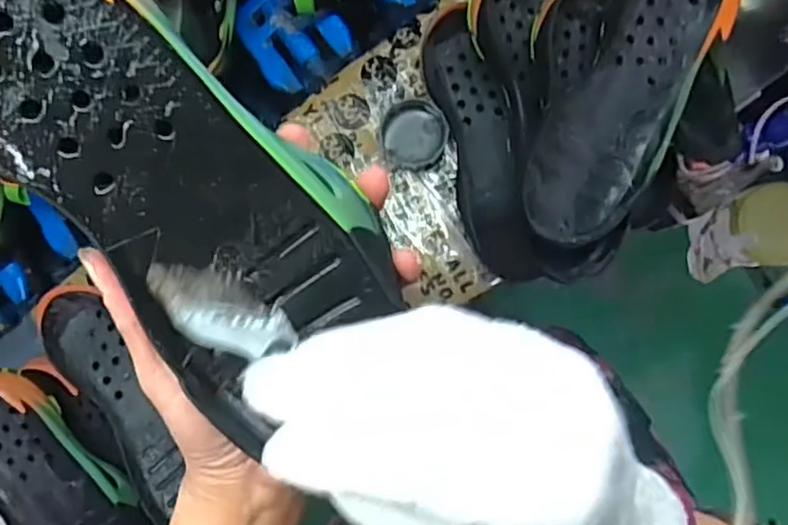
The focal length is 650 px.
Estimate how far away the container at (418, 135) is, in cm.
59.2
